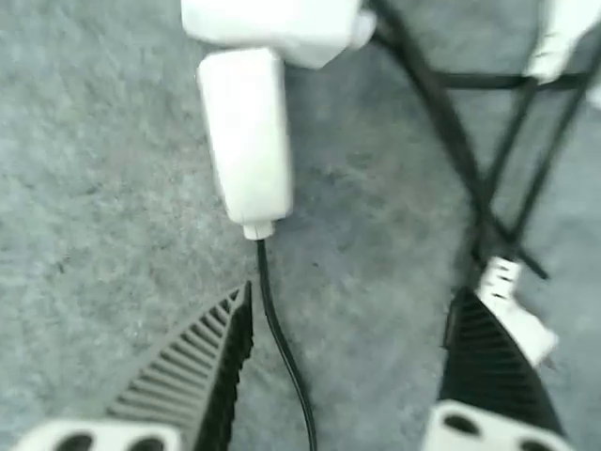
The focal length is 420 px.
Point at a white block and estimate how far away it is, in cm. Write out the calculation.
Position in the image: (272, 24)
Edge pixels: (188, 34), (371, 34)
Size in pixels = 371 − 188 = 183 px
Real size ≈ 5.9 cm
Depth = focal length × real size / size in pixels = 420 × 5.9 / 183 = 13.5 cm
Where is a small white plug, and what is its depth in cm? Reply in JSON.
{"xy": [512, 306], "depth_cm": 17.5}
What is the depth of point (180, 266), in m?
0.16
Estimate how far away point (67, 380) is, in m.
0.16
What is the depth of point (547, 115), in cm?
16.7
